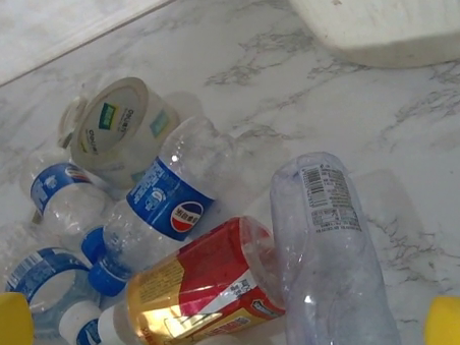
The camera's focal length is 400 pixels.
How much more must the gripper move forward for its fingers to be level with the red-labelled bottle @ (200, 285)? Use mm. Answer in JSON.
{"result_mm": 108}
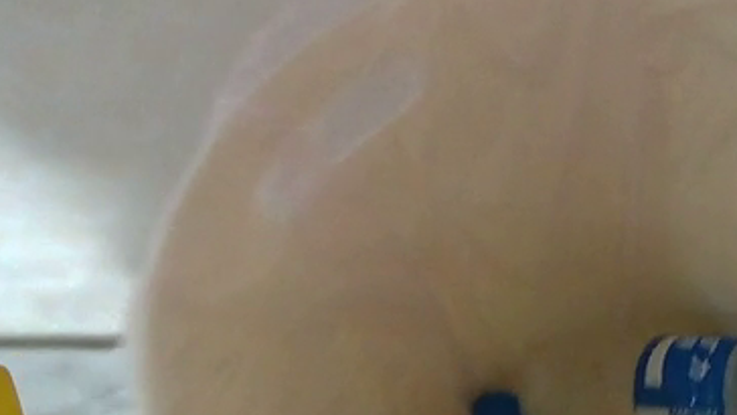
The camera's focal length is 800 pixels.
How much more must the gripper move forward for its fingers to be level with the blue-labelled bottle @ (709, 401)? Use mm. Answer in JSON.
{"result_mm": 217}
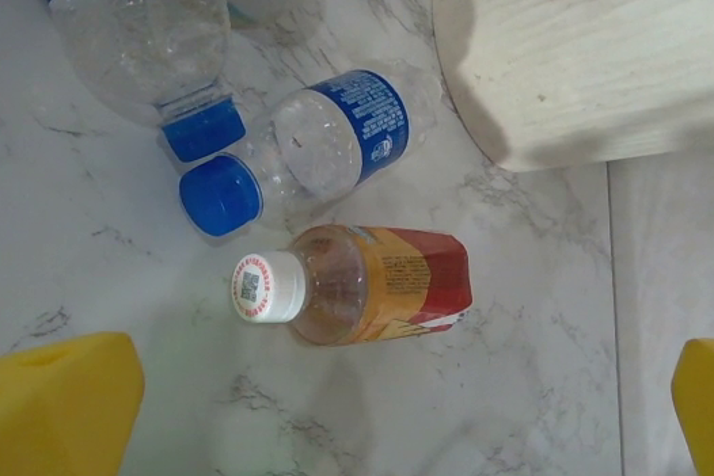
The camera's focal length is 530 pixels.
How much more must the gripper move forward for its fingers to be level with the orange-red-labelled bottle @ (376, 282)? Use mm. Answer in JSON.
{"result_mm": 121}
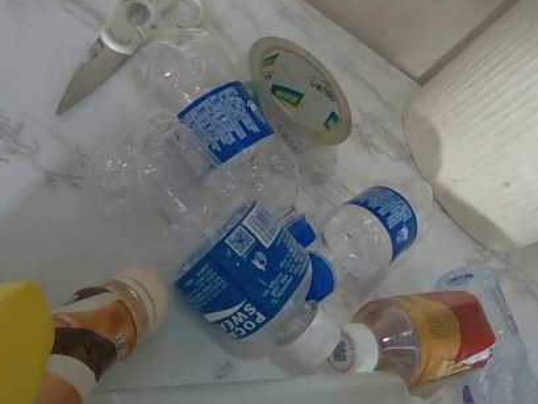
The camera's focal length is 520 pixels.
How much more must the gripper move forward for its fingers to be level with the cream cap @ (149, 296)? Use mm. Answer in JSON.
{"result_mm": 107}
